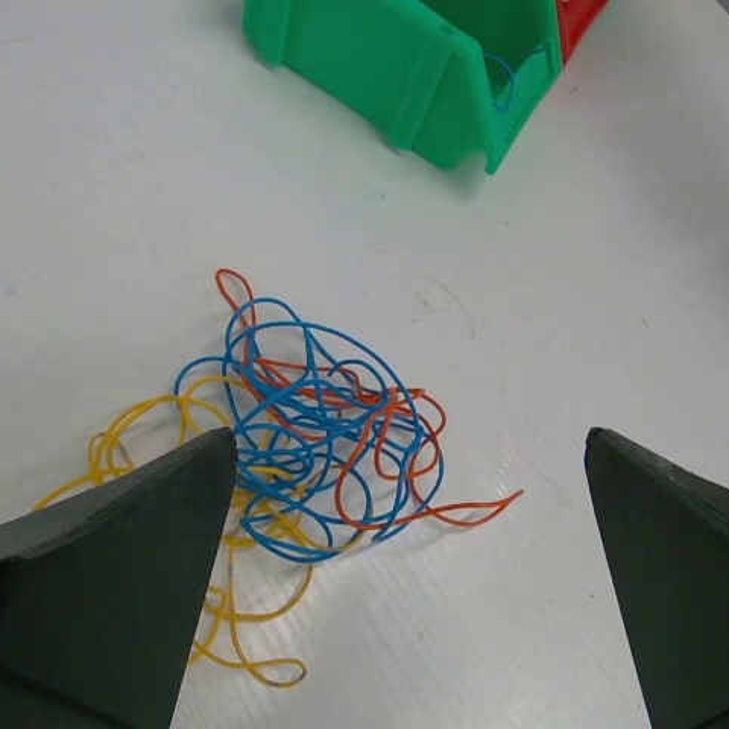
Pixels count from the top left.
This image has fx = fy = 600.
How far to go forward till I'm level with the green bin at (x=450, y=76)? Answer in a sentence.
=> The approach-axis offset between the TCP and the green bin is 0.224 m.
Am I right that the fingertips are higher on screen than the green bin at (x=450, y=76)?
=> No.
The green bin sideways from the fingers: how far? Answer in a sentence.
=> The left/right gap between the gripper fingers and the green bin measures 0.019 m right.
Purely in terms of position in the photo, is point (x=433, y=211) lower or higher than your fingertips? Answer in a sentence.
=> In the photo, point (x=433, y=211) appears higher than the fingertips.
